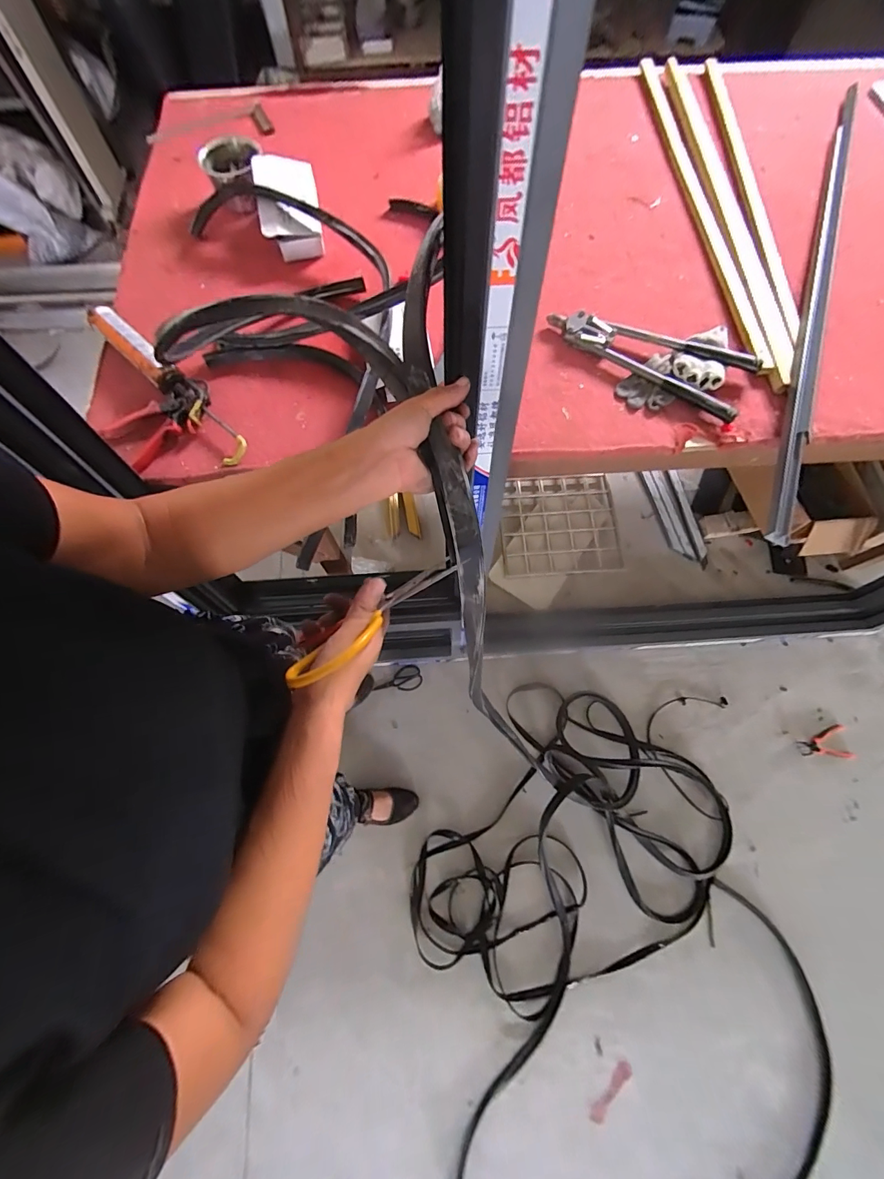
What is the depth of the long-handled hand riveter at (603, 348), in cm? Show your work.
Opposite edges: (561, 336), (734, 409)
True size parallel to the image plane ≈ 35.4 cm
Apparent size = √((734 − 561)² + (409 − 336)²) = 188 px
Focal length ≈ 430 px
Distance from the camera = focal length × true size ÷ apparent size = 430 × 35.4 ÷ 188 = 81.0 cm
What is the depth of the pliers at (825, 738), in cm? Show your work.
Opposite edges: (802, 753), (853, 753)
True size parallel to the image plane ≈ 15.7 cm
Apparent size = 853 − 802 = 51 px
Distance from the camera = focal length × true size ÷ apparent size = 430 × 15.7 ÷ 51 = 132.4 cm
